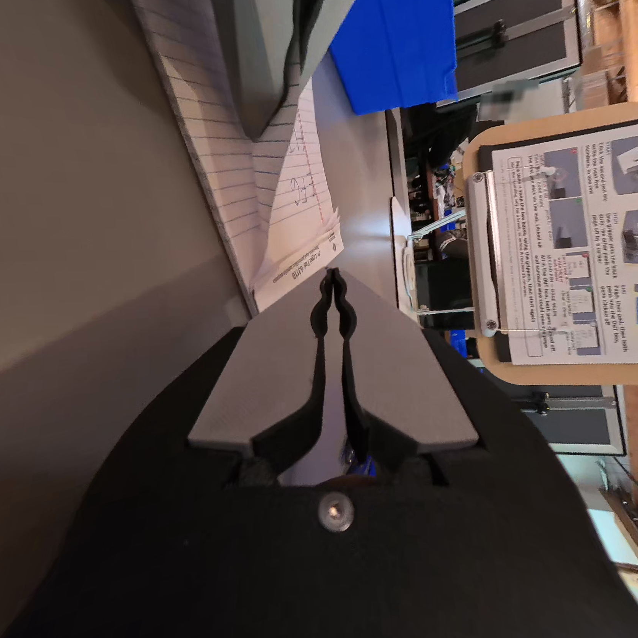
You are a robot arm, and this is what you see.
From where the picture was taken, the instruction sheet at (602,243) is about 35 centimeters away.
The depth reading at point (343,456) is 23 centimeters.
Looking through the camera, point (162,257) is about 10 centimeters away.
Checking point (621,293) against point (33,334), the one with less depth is point (33,334).
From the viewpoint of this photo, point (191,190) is 12 centimeters away.
